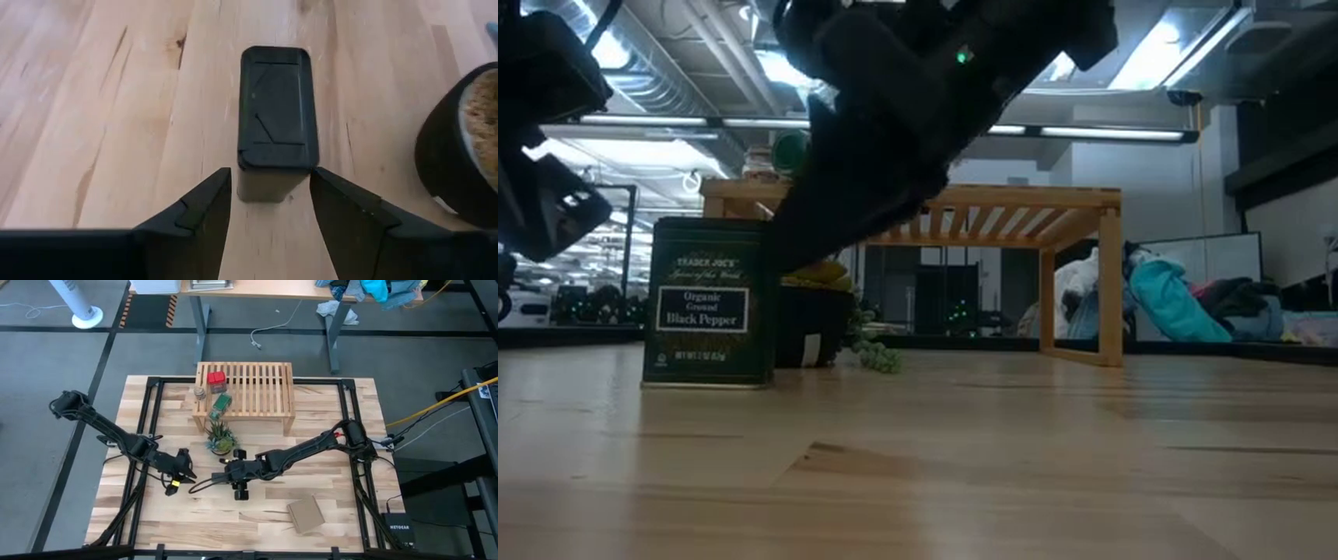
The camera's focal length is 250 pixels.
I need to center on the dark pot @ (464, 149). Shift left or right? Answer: Should be right.
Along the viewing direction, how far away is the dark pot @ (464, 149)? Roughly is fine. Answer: Depth: 12 centimetres.
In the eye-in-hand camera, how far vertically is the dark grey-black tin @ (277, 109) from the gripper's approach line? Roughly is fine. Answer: A correction of 3 centimetres up.
